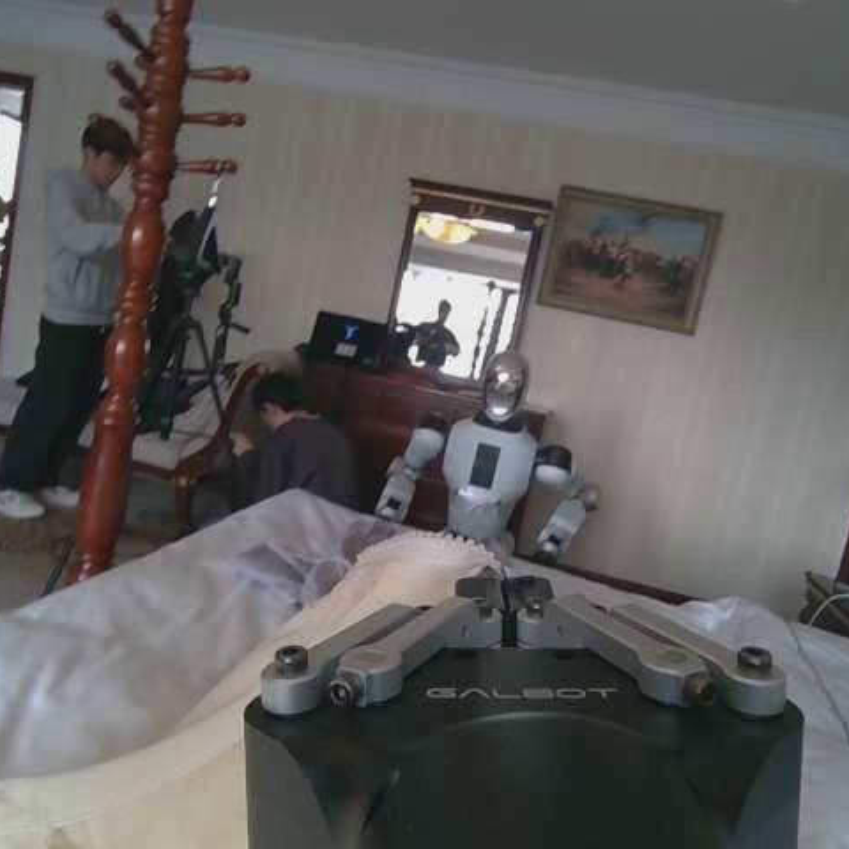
Operator: Estimate how far from the lens the dark wooden dresser at pixel <379, 407> is.
Robot: Roughly 3.26 metres
Operator: Width of the gilt-framed painting at pixel <627, 257> please.
Robot: Roughly 0.79 metres
